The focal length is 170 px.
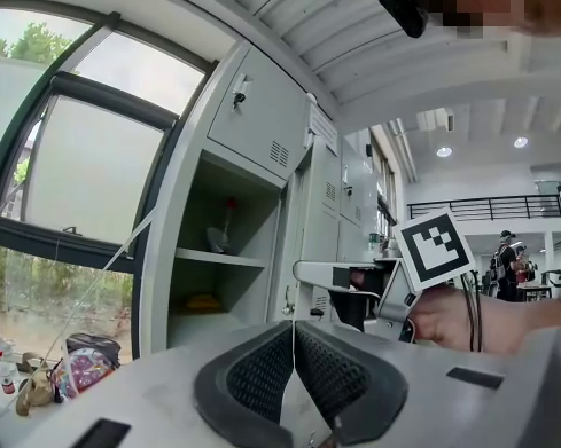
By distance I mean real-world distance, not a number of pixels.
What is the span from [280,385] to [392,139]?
6046 mm

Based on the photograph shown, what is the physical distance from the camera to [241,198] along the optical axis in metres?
0.654

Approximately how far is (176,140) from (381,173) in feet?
17.042

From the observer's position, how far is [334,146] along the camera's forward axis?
749 millimetres

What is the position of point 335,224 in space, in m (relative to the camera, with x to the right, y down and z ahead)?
(0.225, -0.001, 0.689)

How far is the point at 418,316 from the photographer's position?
129 millimetres

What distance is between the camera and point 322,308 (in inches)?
22.82

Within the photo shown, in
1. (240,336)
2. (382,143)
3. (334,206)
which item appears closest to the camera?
(240,336)

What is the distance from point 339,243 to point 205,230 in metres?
0.544

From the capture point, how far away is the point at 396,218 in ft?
16.740

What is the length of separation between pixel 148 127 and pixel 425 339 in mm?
1418

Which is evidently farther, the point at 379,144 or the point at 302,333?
the point at 379,144

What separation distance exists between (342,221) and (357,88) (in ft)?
5.424

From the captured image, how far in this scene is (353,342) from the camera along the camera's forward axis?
2.65 inches

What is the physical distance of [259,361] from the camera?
0.066 metres

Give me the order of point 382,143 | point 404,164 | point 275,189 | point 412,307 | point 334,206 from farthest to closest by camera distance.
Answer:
point 404,164 > point 382,143 > point 334,206 > point 275,189 > point 412,307

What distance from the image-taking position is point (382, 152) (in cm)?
478.0

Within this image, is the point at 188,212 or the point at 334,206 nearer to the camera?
the point at 188,212

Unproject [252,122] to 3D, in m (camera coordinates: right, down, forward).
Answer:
(-0.076, -0.278, 0.437)

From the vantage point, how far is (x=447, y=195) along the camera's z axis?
456.5 centimetres

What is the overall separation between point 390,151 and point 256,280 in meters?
5.916

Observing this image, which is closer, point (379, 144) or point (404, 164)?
point (379, 144)

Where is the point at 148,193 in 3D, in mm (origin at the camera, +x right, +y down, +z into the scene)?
(-711, -176, 813)
